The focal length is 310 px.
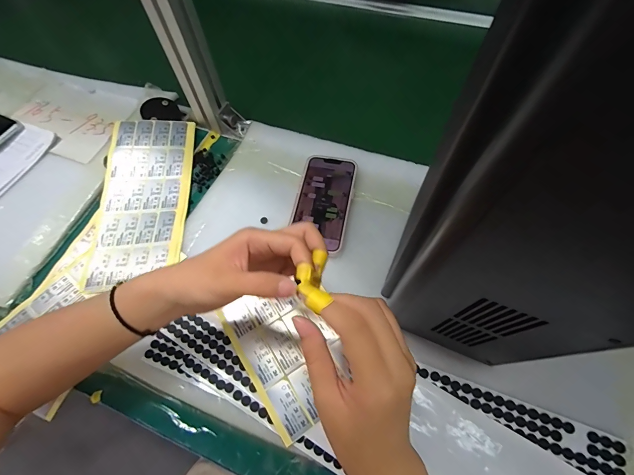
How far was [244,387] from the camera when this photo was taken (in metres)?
0.336

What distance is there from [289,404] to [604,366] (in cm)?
31.8

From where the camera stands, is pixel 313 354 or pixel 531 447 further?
pixel 531 447

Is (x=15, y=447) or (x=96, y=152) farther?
(x=15, y=447)

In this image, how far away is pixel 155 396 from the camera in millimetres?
349

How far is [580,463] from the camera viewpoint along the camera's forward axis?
0.298m

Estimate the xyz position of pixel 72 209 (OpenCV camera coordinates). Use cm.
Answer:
(-34.9, -3.9, 45.0)

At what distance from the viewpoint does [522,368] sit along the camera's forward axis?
1.079 feet

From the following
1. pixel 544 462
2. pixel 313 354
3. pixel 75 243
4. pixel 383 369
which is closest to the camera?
pixel 383 369

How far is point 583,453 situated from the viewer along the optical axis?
301mm

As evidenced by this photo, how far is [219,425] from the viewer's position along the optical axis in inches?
13.12

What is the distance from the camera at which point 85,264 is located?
41.6 cm

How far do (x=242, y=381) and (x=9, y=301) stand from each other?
1.044 ft

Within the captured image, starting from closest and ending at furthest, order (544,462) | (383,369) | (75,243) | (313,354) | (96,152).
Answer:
(383,369), (313,354), (544,462), (75,243), (96,152)

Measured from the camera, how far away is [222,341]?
1.171 ft

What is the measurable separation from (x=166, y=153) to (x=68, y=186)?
0.484 feet

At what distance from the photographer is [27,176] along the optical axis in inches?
19.00

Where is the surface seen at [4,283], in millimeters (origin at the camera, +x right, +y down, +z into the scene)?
(-397, 58, 400)

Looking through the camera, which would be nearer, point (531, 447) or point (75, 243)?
point (531, 447)

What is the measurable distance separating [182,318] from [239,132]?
0.304 meters

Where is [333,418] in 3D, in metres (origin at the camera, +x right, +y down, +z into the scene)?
(0.011, 0.116, 0.202)

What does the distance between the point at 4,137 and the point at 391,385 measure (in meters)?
0.691

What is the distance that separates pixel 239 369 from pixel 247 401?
3.4 centimetres
